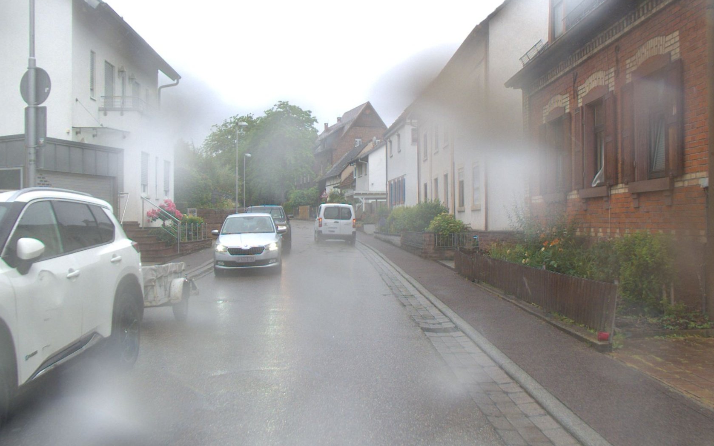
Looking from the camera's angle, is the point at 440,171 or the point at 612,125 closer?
the point at 612,125

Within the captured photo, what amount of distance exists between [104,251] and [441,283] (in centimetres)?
907

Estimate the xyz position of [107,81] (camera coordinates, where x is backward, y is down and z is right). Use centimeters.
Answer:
(-2349, -463, -857)

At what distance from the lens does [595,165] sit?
1306 cm

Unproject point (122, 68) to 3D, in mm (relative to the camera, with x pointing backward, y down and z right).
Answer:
(-24636, -5298, -8441)

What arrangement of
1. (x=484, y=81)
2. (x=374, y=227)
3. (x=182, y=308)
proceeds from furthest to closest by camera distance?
1. (x=374, y=227)
2. (x=484, y=81)
3. (x=182, y=308)

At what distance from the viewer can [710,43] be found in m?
8.65

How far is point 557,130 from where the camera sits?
50.3 ft

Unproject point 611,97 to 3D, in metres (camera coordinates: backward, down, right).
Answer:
(-11.81, -2.06, 4.39)

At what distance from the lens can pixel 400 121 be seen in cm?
4538

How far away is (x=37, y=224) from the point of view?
4850mm

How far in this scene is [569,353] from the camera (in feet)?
24.0

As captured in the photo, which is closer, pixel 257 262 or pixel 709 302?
pixel 709 302

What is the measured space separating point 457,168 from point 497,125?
19.8ft

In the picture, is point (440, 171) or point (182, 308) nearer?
point (182, 308)

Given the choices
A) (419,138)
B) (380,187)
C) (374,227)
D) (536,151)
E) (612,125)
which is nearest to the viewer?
(612,125)

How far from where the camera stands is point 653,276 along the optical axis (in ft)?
29.3

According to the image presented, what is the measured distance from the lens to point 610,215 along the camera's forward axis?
1216 centimetres

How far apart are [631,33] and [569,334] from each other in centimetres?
538

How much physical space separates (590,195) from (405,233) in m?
14.4

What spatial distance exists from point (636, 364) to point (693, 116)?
407cm

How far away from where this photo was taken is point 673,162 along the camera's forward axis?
31.8ft

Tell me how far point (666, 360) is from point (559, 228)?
20.9 ft
